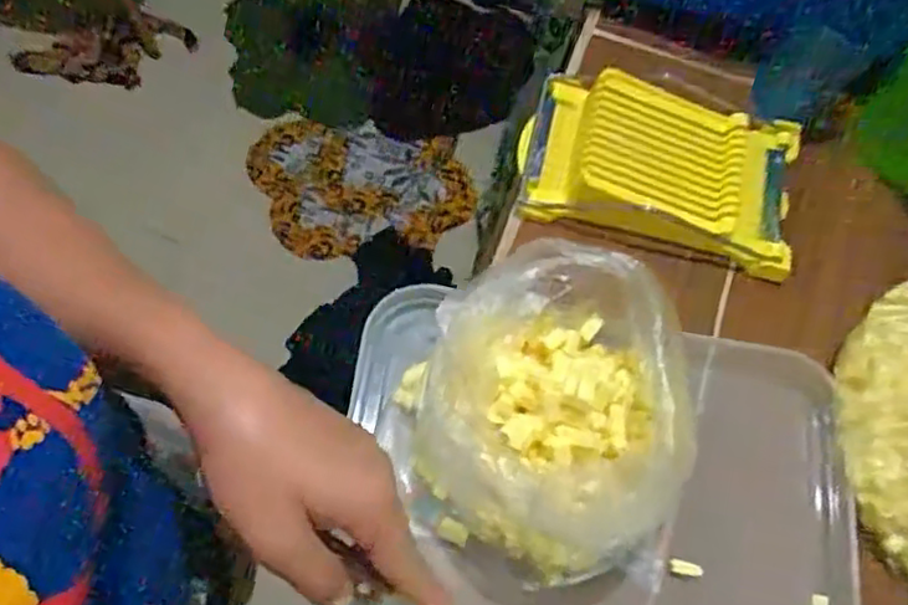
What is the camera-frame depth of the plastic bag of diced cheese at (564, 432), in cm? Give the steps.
Opposite edges: (545, 238), (545, 585)
Physical size parallel to the image plane ≈ 20.0 cm
Size in the image = 585 − 238 = 347 px
Focal length ≈ 770 px
Depth = focal length × physical size ÷ size in the image = 770 × 20.0 ÷ 347 = 44.4 cm
